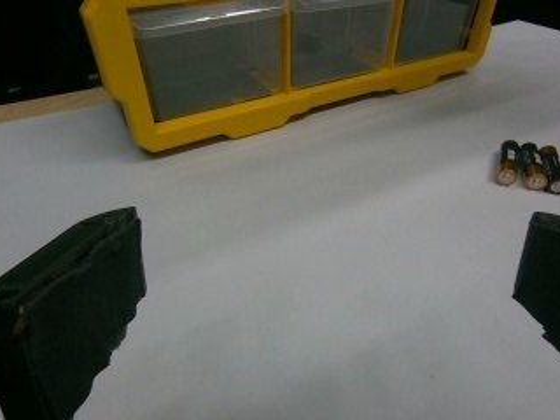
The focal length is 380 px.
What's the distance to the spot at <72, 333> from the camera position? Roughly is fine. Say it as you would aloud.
Seven centimetres
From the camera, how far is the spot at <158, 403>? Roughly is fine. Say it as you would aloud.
Sixteen centimetres
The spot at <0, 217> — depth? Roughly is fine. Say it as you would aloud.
Twenty-five centimetres
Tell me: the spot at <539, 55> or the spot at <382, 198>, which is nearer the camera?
The spot at <382, 198>
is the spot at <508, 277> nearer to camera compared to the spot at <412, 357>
Nope
